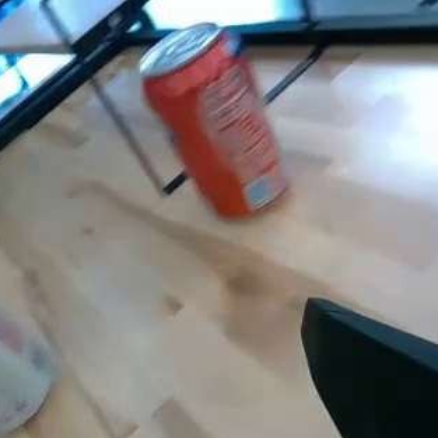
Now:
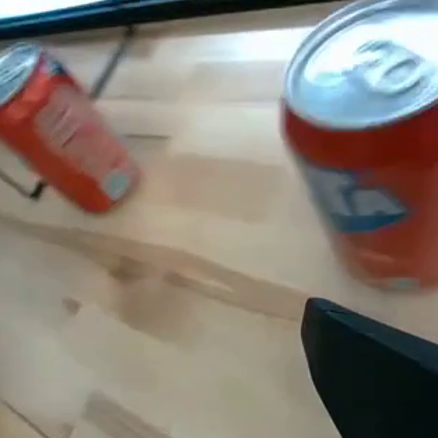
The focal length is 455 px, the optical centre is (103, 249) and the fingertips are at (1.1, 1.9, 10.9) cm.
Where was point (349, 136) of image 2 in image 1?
out of view
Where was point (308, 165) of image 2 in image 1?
out of view
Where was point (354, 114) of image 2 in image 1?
out of view
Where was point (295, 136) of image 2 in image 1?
out of view
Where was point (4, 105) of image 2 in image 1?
[171, 73]
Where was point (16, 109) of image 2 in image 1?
[181, 81]
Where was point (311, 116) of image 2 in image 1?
out of view
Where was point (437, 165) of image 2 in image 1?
out of view
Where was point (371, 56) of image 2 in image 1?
out of view
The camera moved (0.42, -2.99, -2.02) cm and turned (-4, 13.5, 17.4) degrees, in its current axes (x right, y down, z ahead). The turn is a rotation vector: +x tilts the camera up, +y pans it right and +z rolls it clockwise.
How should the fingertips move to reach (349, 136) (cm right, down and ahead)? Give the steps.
Same point in image 1: out of view, so can't triangulate
Estimated depth: about 13.4 cm
Right of the camera = (x - centre x) * depth / focal length = (349 - 103) * 13.4 / 455 = 7.2 cm
Down from the camera = (y - centre y) * depth / focal length = (136 - 249) * 13.4 / 455 = -3.3 cm
From the fingertips = (right, down, depth) - fingertips = (7.2, -3.3, 13.4) - (1.1, 1.9, 10.9) = (6.1, -5.2, 2.5) cm
Would the fingertips close on that exact spot? no
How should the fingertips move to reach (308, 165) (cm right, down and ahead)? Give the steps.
Same point in image 1: out of view, so can't triangulate
Estimated depth: about 15.5 cm
Right of the camera = (x - centre x) * depth / focal length = (308 - 103) * 15.5 / 455 = 7.0 cm
Down from the camera = (y - centre y) * depth / focal length = (165 - 249) * 15.5 / 455 = -2.9 cm
From the fingertips = (right, down, depth) - fingertips = (7.0, -2.9, 15.5) - (1.1, 1.9, 10.9) = (5.9, -4.8, 4.6) cm
Would the fingertips close on that exact spot? no
